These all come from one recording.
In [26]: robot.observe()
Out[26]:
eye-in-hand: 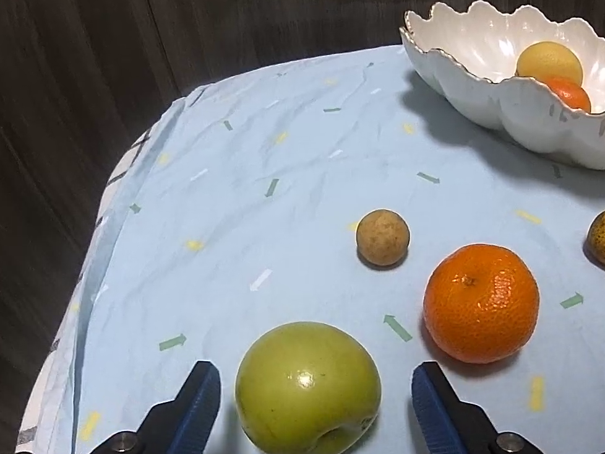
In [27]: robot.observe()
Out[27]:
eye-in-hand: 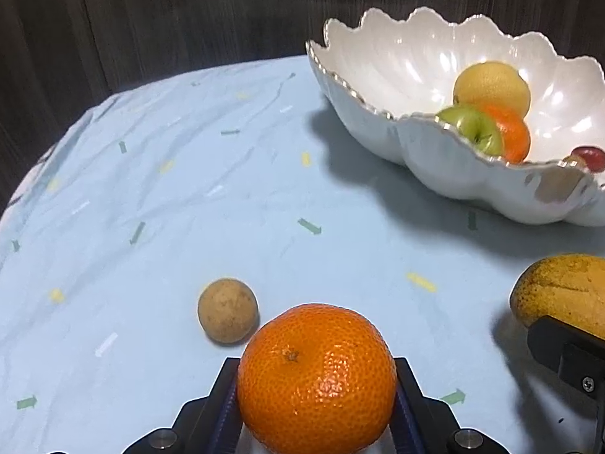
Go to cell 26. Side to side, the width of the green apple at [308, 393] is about 46 millimeters.
